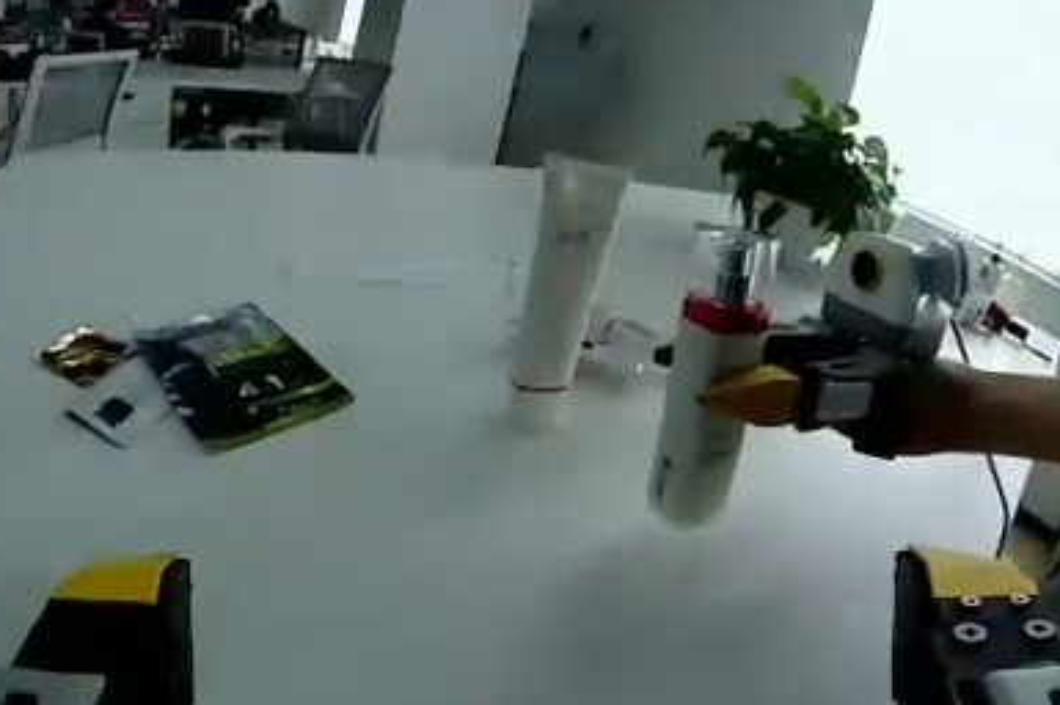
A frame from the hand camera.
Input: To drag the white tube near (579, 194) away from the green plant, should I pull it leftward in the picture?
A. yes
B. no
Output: A.
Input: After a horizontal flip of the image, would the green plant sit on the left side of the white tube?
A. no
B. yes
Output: B.
